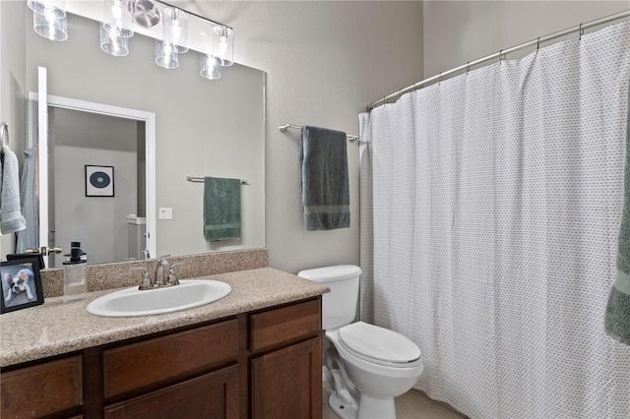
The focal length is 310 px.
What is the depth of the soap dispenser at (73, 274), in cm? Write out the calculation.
Opposite edges: (74, 246), (74, 300)
Real size ~ 20.4 cm
Apparent size = 300 - 246 = 54 px
Depth = focal length * real size / apparent size = 310 * 20.4 / 54 = 117.1 cm
